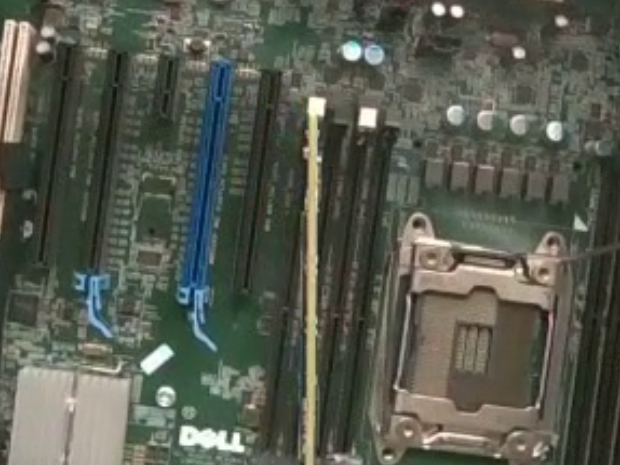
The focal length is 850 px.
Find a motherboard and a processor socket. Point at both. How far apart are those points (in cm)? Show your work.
Motherboard: pixel (504, 189), depth ≈ 34.3 cm
Processor socket: pixel (472, 340), depth ≈ 34.7 cm
Difference across the image ≈ 6.3 cm
Depth difference = 34.7 - 34.3 = 0.4 cm
Straight-line distance = √(difference across the image² + depth difference²) = √(6.3² + 0.4²) = 6.3 cm
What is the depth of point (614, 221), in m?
0.348
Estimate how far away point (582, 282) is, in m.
0.350
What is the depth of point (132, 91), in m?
0.347
